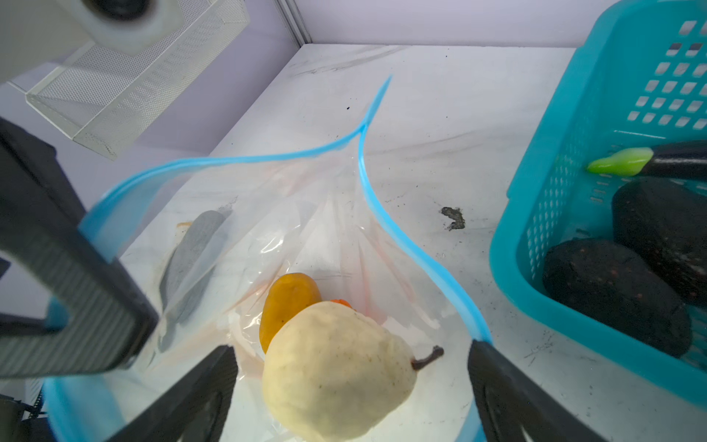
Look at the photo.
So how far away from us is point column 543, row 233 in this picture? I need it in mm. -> The depth is 195 mm.
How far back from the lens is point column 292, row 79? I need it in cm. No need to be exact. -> 57 cm from the camera.
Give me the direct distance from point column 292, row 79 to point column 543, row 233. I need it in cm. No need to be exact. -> Around 56 cm.
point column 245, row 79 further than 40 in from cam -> no
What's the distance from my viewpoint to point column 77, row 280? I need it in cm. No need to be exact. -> The camera is 6 cm from point column 77, row 280.
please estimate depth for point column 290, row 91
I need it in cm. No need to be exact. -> Somewhere near 55 cm.
